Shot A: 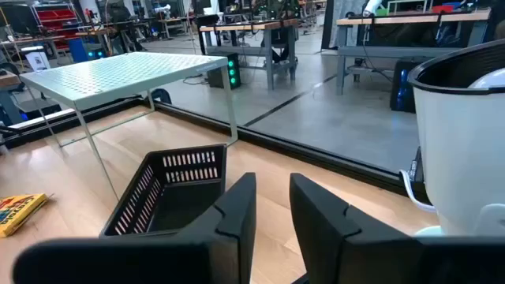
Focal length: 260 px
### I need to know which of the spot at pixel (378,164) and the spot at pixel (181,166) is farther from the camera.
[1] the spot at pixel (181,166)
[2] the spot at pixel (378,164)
[2] the spot at pixel (378,164)

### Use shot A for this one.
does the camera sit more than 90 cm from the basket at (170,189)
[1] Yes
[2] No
[2] No

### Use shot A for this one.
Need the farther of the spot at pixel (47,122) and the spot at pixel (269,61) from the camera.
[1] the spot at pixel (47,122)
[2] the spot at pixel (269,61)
[2] the spot at pixel (269,61)

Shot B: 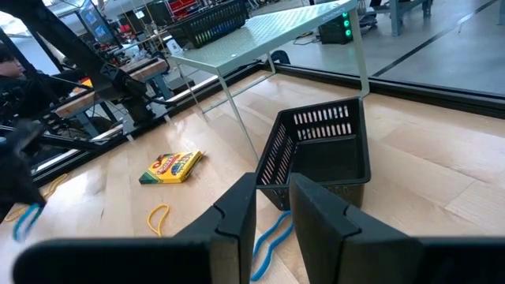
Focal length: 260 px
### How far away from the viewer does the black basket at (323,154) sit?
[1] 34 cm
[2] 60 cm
[1] 34 cm

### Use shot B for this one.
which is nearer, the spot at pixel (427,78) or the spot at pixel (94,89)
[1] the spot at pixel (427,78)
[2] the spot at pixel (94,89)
[2] the spot at pixel (94,89)

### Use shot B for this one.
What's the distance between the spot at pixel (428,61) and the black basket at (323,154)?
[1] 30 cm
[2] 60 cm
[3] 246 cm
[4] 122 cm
[3] 246 cm

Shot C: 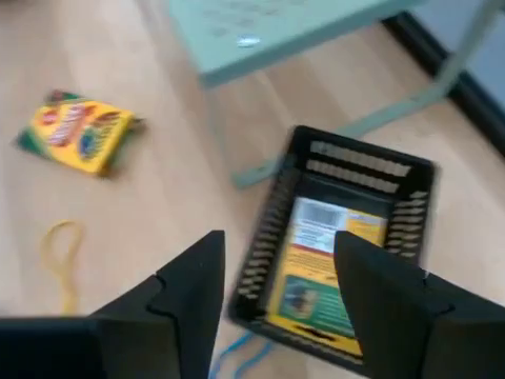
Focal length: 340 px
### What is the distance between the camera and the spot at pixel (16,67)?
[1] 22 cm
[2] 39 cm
[2] 39 cm

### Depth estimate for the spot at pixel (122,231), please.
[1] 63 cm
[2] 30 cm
[2] 30 cm

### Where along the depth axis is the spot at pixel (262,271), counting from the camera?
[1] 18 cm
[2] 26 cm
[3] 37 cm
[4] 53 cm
[2] 26 cm

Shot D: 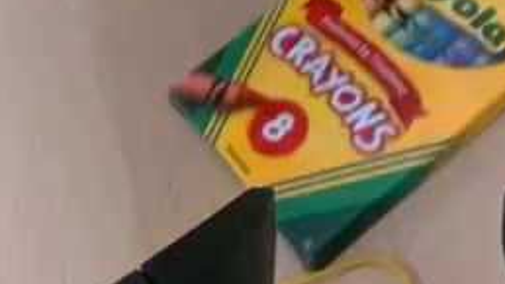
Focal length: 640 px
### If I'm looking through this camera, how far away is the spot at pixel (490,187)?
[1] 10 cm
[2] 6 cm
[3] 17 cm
[3] 17 cm

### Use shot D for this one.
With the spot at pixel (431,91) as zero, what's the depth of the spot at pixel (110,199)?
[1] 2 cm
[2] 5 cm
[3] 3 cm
[3] 3 cm

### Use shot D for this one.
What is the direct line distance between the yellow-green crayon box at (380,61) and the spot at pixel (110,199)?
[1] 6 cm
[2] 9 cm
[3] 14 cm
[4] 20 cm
[2] 9 cm

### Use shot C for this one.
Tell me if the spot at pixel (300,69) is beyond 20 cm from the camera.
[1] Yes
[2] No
[1] Yes

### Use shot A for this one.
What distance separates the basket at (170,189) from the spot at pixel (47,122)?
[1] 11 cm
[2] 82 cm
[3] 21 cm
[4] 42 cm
[4] 42 cm

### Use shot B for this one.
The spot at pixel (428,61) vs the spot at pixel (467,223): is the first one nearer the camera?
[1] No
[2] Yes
[1] No

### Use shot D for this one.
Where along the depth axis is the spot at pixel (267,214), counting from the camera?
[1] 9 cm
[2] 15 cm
[1] 9 cm

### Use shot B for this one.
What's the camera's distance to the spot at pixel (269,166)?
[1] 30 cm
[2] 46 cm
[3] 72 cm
[1] 30 cm

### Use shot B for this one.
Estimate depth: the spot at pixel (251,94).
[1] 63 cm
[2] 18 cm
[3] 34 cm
[1] 63 cm

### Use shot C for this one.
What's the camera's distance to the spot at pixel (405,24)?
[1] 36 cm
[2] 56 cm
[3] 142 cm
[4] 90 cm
[1] 36 cm

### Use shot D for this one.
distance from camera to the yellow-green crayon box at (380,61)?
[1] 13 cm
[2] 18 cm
[2] 18 cm

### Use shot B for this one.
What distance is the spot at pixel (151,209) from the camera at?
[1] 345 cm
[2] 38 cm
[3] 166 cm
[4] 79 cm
[2] 38 cm

